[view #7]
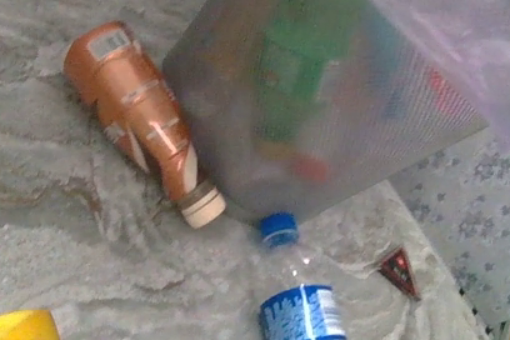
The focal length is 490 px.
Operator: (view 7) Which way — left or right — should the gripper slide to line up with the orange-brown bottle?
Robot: left
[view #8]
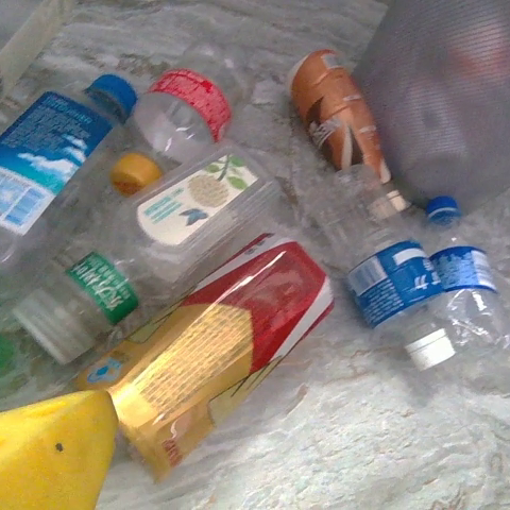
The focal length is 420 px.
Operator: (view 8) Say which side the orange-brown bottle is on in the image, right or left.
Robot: right
